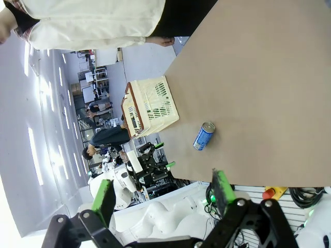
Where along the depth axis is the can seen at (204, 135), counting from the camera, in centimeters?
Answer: 70.3 centimeters
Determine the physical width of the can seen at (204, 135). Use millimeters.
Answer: 53 millimeters
